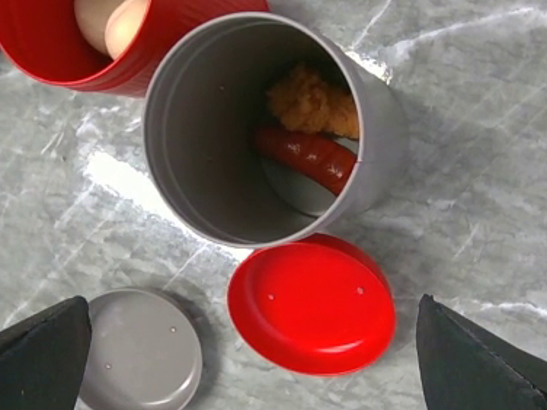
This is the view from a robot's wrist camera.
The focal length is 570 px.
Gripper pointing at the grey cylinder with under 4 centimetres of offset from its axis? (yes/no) No.
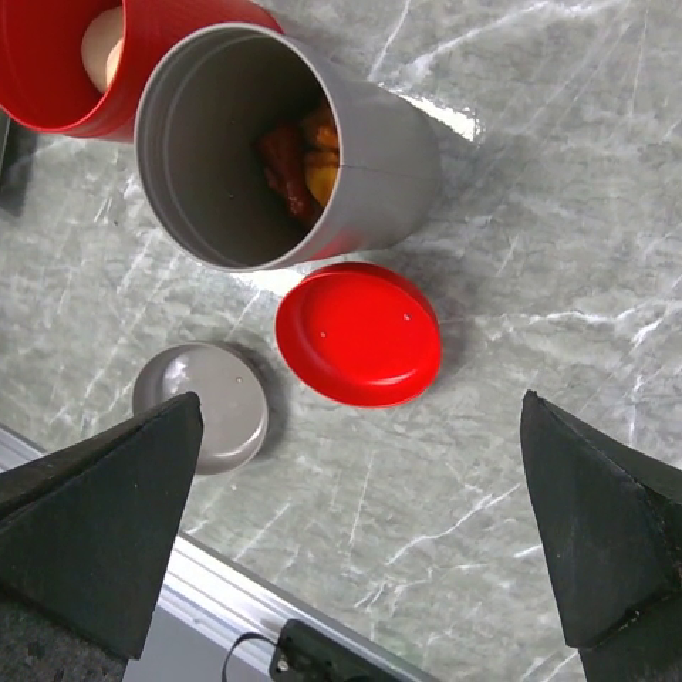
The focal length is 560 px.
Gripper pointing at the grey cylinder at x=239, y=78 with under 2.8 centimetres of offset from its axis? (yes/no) No.
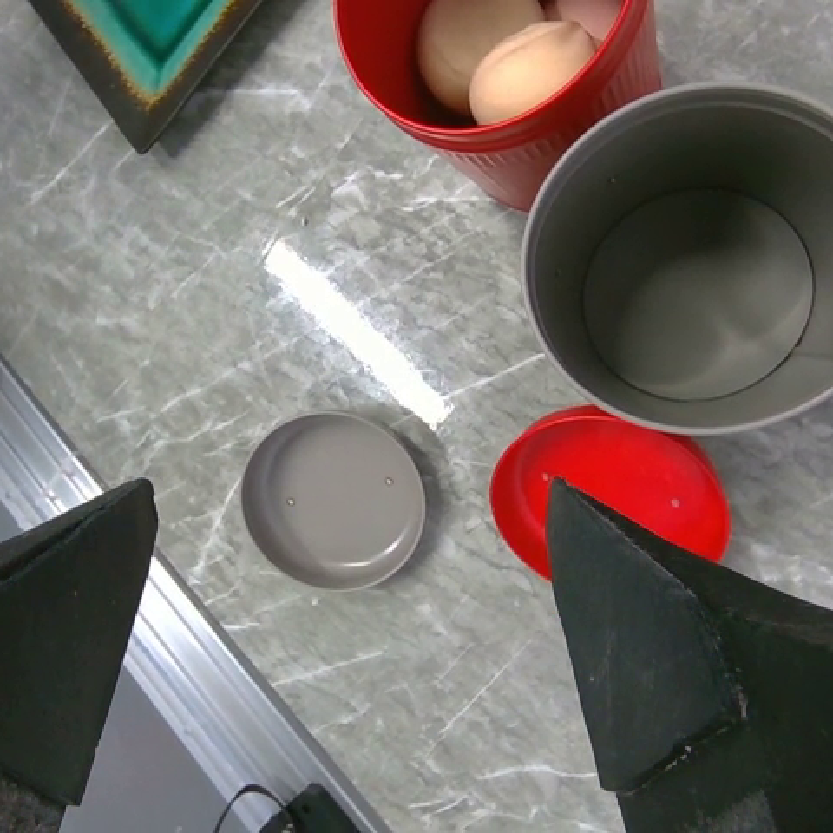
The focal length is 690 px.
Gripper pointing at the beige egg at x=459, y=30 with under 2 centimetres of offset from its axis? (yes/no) No.
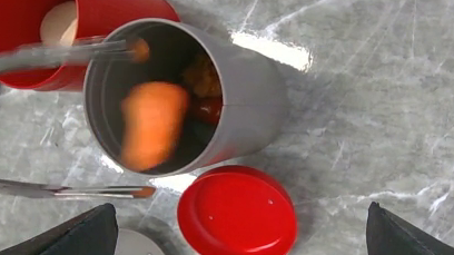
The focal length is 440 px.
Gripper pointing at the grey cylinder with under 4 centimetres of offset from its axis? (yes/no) No.
